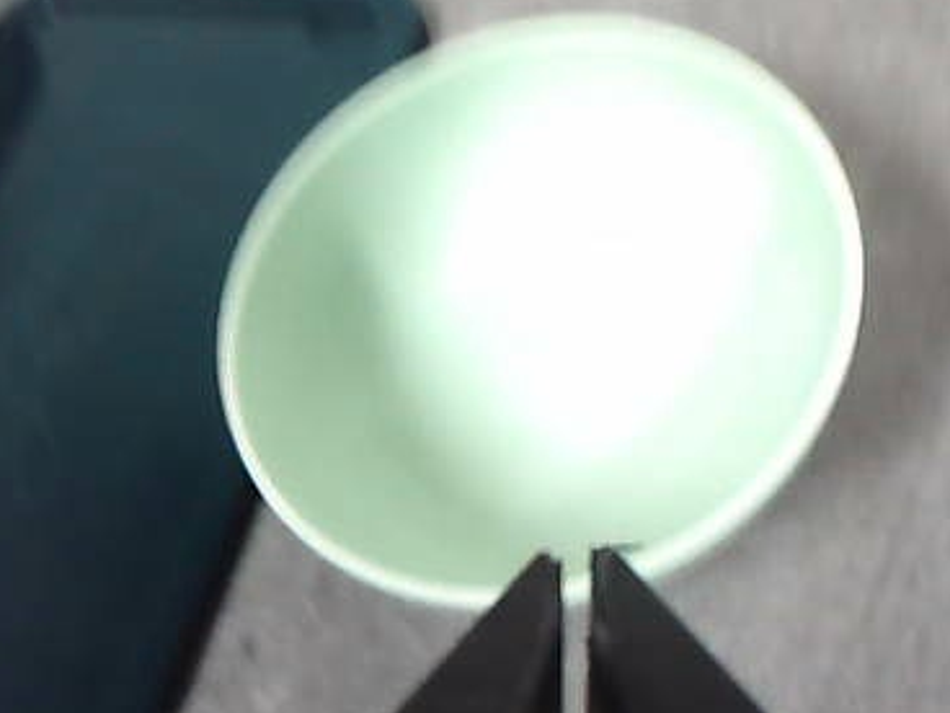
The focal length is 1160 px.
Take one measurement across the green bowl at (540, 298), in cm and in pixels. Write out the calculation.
Real span ≈ 13.3 cm
Opposite edges: (226, 402), (856, 219)
Span in the image = sqrt((856 - 226)^2 + (402 - 219)^2) = 656 px
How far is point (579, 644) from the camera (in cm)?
25.6
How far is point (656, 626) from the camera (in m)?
0.105
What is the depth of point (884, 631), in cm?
24.4
